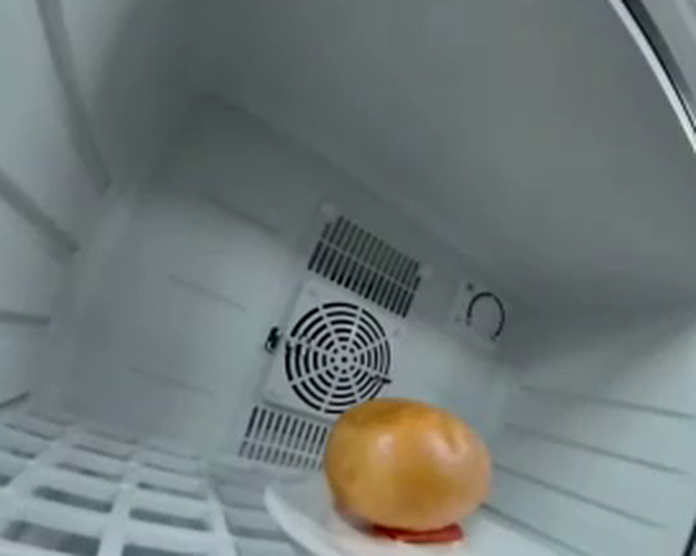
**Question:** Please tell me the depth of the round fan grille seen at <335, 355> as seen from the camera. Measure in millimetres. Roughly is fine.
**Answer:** 280

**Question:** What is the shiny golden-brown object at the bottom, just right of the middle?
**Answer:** A bread bun

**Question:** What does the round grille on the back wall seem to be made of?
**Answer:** White plastic

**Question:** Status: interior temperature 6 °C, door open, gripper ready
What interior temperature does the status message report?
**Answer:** 6 °C

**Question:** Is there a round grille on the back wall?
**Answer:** Yes, there is a round grille on the back wall.

